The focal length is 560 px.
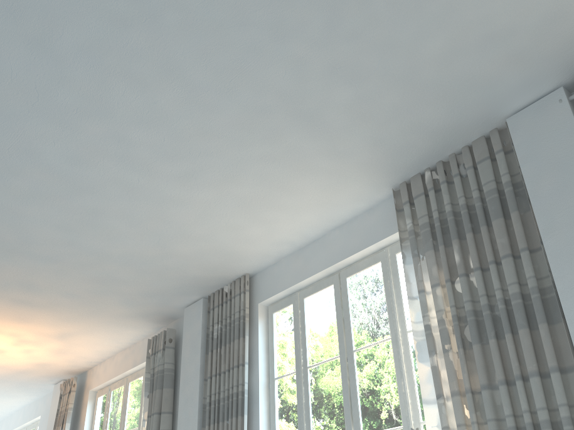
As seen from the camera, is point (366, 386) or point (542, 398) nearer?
point (542, 398)

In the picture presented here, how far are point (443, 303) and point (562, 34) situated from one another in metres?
1.68

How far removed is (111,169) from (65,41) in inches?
44.5

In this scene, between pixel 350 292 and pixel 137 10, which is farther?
pixel 350 292

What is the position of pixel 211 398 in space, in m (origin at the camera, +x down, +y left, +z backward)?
(1.70, 0.70, -5.17)

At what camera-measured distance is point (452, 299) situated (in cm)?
341

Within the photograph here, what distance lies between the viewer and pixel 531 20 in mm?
2806

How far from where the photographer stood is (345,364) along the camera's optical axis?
13.9 feet

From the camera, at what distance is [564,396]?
2715mm

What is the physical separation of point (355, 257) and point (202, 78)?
2.00 meters

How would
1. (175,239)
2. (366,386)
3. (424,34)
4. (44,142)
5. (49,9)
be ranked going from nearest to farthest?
1. (49,9)
2. (424,34)
3. (44,142)
4. (366,386)
5. (175,239)

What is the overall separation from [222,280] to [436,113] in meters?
2.90

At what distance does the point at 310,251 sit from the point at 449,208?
1.51 m

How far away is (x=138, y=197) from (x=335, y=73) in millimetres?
1833

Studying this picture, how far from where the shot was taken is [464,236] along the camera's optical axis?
356cm

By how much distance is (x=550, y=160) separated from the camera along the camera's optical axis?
10.3 ft

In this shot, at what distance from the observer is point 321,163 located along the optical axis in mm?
3837

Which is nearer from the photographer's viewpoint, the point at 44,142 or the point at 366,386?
the point at 44,142

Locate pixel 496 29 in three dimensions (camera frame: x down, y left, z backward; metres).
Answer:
(-0.96, -1.08, -2.85)

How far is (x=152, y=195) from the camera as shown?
4.11 m

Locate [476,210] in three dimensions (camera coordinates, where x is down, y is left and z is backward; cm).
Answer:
(-3, -120, -348)

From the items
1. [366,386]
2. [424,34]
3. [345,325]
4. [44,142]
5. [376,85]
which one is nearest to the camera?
[424,34]

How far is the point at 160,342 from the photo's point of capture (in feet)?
20.2
